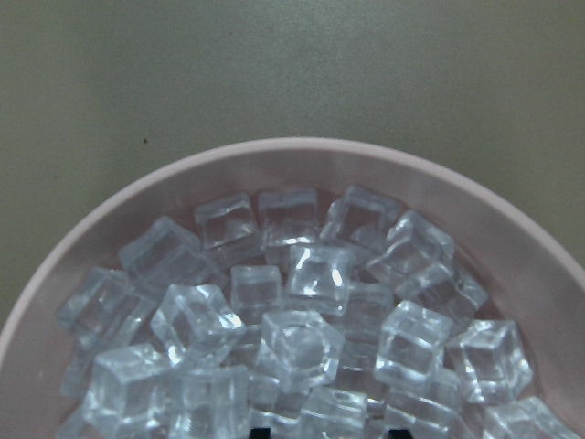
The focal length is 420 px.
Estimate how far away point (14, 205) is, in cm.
23.4
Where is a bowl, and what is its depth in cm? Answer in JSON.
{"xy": [533, 281], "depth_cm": 19.6}
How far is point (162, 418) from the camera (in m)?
0.164
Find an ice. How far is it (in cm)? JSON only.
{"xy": [486, 356], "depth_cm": 17.2}
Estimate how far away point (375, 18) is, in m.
0.220
